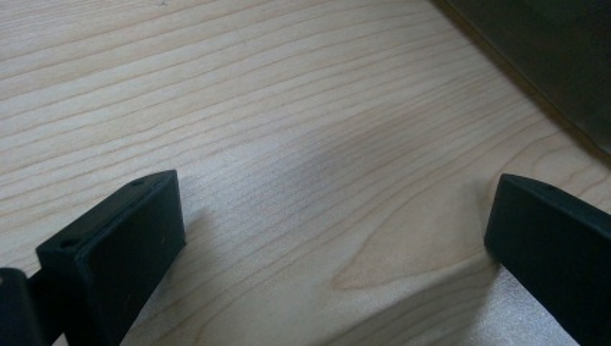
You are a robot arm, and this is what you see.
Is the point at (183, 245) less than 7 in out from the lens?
yep
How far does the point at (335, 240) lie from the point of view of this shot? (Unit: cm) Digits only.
10
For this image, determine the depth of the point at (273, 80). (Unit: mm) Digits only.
123
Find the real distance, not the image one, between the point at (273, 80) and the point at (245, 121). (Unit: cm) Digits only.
2
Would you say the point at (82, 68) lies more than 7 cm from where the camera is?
yep
